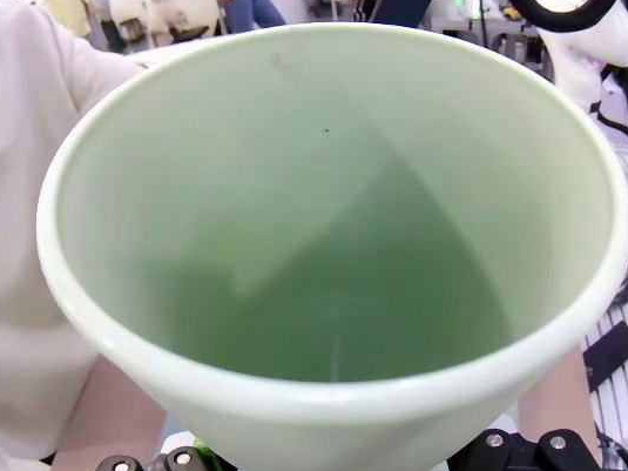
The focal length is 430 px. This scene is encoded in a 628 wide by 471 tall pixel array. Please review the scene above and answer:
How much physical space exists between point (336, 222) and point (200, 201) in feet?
0.143

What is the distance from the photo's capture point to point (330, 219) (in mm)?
133

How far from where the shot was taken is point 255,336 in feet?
0.457

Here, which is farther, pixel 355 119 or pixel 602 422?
pixel 602 422

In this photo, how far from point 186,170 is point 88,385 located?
1.579 ft

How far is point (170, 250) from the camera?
0.349 feet

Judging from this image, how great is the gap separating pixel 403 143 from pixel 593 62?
909 mm

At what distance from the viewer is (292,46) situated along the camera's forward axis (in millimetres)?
106

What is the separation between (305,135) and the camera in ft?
0.391

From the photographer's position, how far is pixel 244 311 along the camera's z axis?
0.446 feet

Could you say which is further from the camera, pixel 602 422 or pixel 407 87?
pixel 602 422

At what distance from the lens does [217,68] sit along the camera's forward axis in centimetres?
10.2

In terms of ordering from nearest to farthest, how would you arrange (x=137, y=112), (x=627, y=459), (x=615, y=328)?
(x=137, y=112), (x=627, y=459), (x=615, y=328)

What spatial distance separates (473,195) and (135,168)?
8.5cm

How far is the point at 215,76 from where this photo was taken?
102 millimetres

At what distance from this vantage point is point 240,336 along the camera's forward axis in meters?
0.136

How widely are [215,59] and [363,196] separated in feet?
0.193

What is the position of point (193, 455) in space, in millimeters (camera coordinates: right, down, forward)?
(-30, 55, 95)

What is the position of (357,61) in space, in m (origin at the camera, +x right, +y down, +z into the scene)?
(0.012, -0.047, 0.108)

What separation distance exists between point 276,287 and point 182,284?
37 mm

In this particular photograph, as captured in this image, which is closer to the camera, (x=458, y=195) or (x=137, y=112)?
(x=137, y=112)

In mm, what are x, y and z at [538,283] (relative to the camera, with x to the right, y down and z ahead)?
(51, 11, 88)

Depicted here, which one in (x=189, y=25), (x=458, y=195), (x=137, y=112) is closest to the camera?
(x=137, y=112)
